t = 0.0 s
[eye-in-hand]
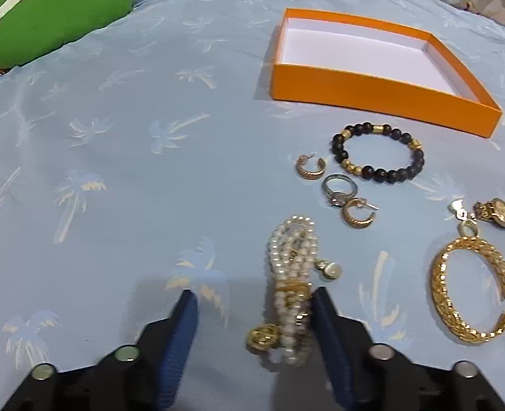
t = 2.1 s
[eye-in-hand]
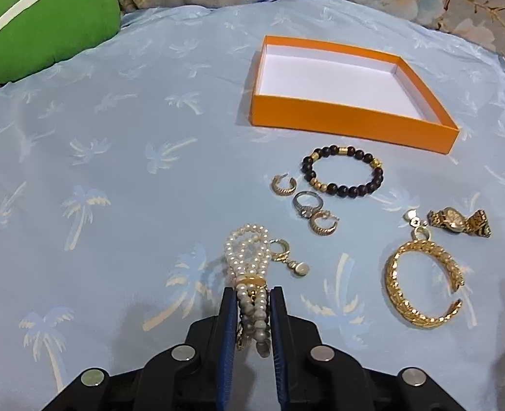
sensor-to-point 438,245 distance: 17.6 cm
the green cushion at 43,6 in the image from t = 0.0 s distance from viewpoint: 34.6 cm
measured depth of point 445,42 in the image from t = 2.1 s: 45.8 cm
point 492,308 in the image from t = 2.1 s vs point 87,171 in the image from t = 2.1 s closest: Point 492,308 in the image from t = 2.1 s
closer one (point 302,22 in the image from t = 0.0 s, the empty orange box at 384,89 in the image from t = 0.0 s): The empty orange box at 384,89 in the image from t = 0.0 s
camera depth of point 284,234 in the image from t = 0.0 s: 14.8 cm
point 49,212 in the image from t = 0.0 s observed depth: 16.1 cm
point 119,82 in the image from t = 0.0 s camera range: 26.7 cm
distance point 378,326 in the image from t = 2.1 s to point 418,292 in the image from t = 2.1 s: 3.8 cm
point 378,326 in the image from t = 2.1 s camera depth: 14.7 cm
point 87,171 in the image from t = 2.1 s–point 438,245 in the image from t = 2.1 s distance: 27.6 cm
